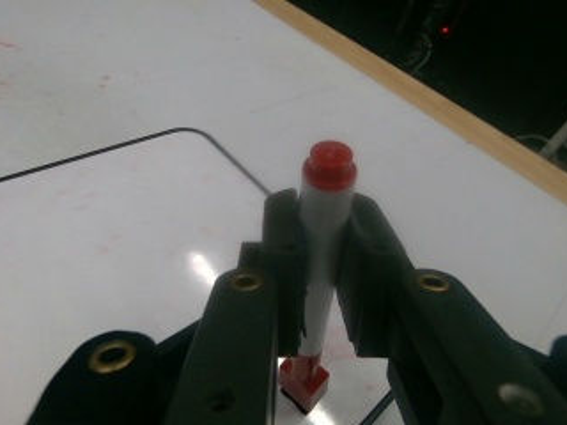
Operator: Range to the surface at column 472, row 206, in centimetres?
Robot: 27.5 centimetres
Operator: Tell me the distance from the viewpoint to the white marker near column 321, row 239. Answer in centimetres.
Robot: 9.2 centimetres
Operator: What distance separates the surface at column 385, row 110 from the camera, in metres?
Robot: 0.347 metres
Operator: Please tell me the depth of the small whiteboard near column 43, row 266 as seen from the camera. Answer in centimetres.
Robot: 17.3 centimetres
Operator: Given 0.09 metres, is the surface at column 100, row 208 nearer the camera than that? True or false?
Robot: false
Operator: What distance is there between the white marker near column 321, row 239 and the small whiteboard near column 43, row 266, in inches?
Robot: 5.7 inches
